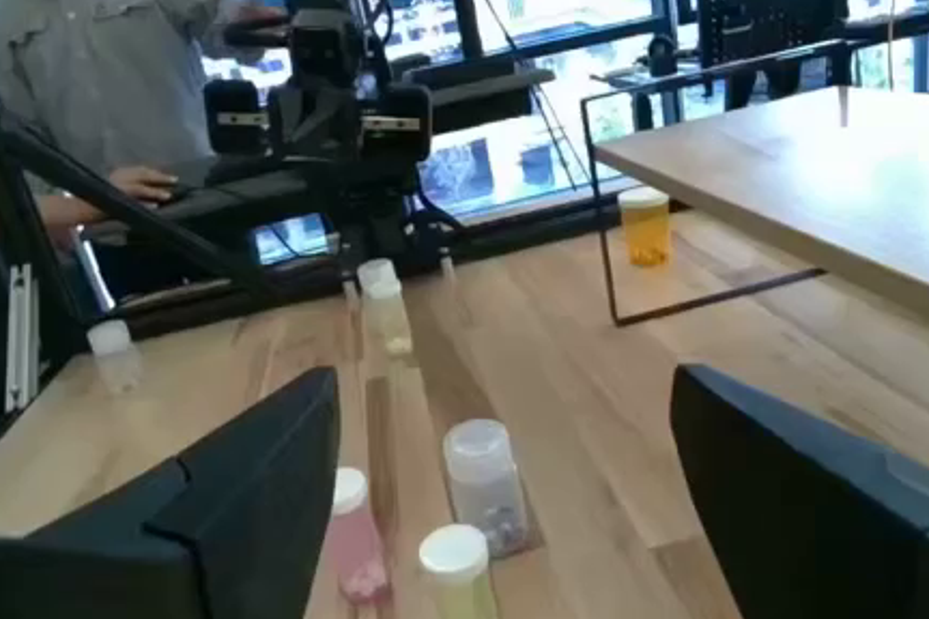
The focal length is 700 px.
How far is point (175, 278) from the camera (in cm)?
83.2
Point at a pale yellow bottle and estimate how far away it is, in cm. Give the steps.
Position in the image: (452, 553)
Endpoints: (435, 598), (490, 590)
Span in the image = sqrt((490 - 435)^2 + (598 - 590)^2) = 56 px
Real span: about 2.1 cm
Distance from the camera = focal length * real span / span in the image = 700 * 2.1 / 56 = 26.2 cm
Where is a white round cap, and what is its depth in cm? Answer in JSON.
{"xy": [631, 200], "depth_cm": 64.5}
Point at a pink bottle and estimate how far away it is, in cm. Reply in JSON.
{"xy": [353, 534], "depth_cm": 31.5}
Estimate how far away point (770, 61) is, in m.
2.154
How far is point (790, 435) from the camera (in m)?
0.078
